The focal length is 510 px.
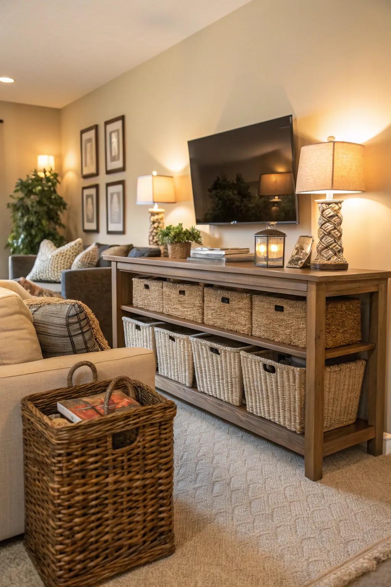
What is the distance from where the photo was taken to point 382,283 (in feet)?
7.68

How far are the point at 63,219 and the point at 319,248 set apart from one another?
464cm

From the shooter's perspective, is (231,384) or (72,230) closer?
(231,384)

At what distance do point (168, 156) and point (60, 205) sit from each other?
222 cm

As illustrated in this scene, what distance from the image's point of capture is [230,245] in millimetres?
3561

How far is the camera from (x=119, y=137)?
4891 millimetres

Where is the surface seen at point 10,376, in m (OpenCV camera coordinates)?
(-0.57, 0.26, 1.58)

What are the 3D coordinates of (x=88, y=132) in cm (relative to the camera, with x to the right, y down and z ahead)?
(-115, -173, 549)

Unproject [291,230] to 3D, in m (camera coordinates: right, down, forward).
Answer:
(0.57, -0.37, 3.03)

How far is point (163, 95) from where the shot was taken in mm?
4180

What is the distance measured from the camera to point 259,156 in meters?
3.10

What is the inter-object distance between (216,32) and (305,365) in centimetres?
243

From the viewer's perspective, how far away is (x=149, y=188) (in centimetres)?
397

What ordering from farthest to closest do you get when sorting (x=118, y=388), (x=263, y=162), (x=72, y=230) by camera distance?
(x=72, y=230)
(x=263, y=162)
(x=118, y=388)

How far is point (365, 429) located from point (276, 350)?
21.3 inches

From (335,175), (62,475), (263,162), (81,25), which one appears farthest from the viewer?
(81,25)

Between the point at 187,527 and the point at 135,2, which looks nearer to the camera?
the point at 187,527

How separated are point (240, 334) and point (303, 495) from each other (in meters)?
0.84

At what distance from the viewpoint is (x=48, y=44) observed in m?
4.04

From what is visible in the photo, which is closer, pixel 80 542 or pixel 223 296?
pixel 80 542

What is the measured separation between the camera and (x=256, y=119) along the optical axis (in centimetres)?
323

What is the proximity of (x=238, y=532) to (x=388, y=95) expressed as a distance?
6.57 ft

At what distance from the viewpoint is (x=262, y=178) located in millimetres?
3102
